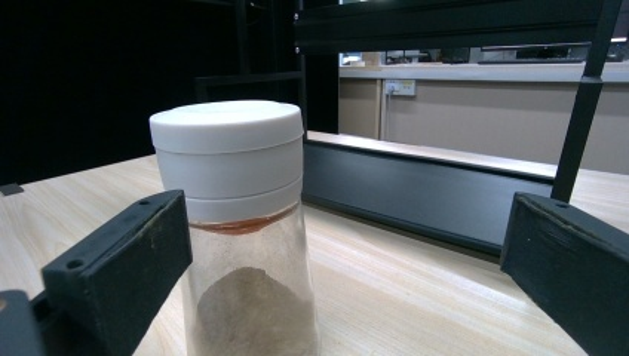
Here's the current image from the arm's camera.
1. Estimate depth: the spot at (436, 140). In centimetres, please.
174 cm.
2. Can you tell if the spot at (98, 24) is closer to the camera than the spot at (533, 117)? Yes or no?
Yes.
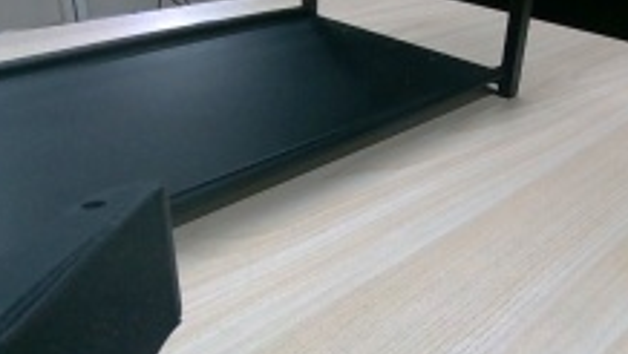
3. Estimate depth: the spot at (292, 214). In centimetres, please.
26 cm.
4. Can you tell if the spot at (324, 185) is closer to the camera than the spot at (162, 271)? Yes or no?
No.
